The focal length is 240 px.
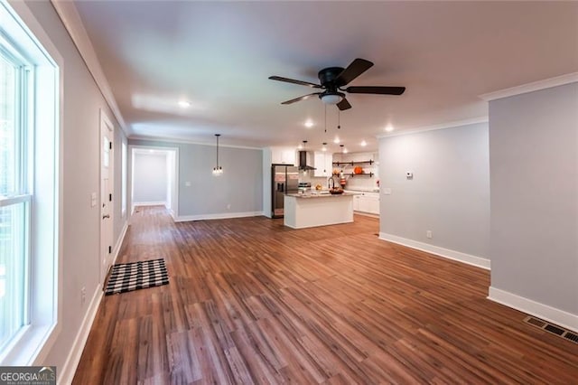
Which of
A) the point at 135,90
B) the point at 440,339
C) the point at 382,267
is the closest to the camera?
the point at 440,339

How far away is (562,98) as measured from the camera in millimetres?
2482

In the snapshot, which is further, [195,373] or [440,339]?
[440,339]

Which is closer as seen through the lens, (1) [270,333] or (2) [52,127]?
(2) [52,127]

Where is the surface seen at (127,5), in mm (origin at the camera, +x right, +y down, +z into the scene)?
(-1029, -1190, 1545)

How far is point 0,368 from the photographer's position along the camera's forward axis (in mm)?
1069

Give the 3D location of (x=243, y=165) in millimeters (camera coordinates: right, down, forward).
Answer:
(-1563, -913, 8297)

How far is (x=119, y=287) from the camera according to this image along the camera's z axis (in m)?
3.02

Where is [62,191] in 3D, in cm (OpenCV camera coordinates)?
(-143, -1, 153)

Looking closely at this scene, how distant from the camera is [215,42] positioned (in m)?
1.95

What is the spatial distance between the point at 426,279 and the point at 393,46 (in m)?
3.00

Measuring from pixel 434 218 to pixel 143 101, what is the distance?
533 centimetres

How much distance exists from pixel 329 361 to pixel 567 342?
2193 mm

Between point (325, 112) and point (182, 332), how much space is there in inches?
136

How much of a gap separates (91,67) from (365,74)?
2.65m

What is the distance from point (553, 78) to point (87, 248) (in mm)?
4861

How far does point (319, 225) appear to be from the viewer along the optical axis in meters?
6.80

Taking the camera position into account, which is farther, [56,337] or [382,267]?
[382,267]

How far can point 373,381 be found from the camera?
5.45 feet

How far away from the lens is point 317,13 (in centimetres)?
158

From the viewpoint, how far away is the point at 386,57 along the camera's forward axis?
2.16m

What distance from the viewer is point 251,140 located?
705cm

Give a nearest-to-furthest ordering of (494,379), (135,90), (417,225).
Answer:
1. (494,379)
2. (135,90)
3. (417,225)
